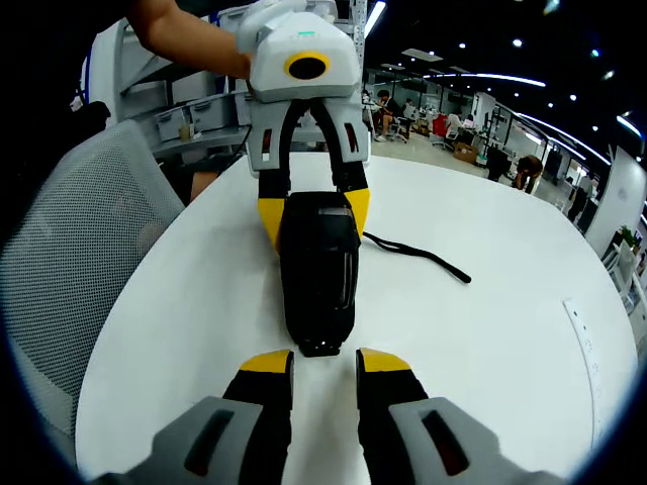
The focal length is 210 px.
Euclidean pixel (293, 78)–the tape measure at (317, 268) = 5.0 inches
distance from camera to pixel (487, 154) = 126.7 inches
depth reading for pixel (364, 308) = 6.5 inches
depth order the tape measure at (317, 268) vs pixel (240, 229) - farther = Pixel (240, 229)
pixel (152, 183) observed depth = 9.1 inches
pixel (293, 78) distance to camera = 4.3 inches
